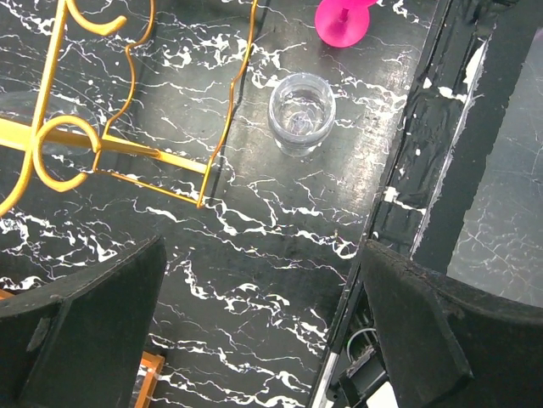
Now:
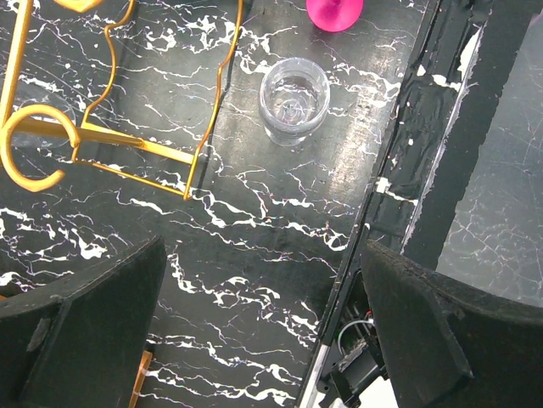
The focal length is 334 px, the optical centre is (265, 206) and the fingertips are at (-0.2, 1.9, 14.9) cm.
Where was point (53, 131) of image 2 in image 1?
[76, 141]
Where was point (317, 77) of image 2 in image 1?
[322, 90]
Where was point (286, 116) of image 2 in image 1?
[295, 127]
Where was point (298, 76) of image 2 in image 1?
[306, 89]
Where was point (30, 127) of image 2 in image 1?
[56, 137]
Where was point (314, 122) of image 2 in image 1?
[321, 132]
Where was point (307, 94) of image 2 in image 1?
[315, 107]
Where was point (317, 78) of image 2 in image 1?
[322, 91]
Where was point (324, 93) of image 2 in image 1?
[329, 104]
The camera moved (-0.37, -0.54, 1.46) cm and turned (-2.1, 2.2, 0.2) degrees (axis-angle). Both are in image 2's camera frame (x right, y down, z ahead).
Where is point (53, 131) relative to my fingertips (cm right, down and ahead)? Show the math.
Same point in image 1: (76, 141)
Lens distortion: small
With the camera's turn undone = (76, 141) rotated by (2.1, -2.2, -0.2) degrees = (57, 127)
Shift in x = 57 - 53 = 4 px, too small to triangulate
Depth by eye ≈ 23.7 cm
Right of the camera ≈ -15.3 cm
Down from the camera ≈ -5.4 cm
Offset = (right, down, depth) - fingertips = (-15.3, -5.4, 23.7) - (-0.2, 1.9, 14.9) = (-15.1, -7.3, 8.8) cm
Is that point where the fingertips would close? no
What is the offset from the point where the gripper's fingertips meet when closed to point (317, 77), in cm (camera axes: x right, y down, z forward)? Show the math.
Same point in image 1: (322, 90)
Lens distortion: small
With the camera's turn undone = (322, 90) rotated by (2.1, -2.2, -0.2) degrees = (309, 77)
Shift in x = 309 - 317 = -8 px, too small to triangulate
Depth by eye ≈ 27.9 cm
Right of the camera = (x - centre x) * depth / focal length = (317 - 265) * 27.9 / 334 = 4.3 cm
Down from the camera = (y - centre y) * depth / focal length = (77 - 206) * 27.9 / 334 = -10.8 cm
Offset = (right, down, depth) - fingertips = (4.3, -10.8, 27.9) - (-0.2, 1.9, 14.9) = (4.5, -12.7, 13.0) cm
Is that point where the fingertips would close? no
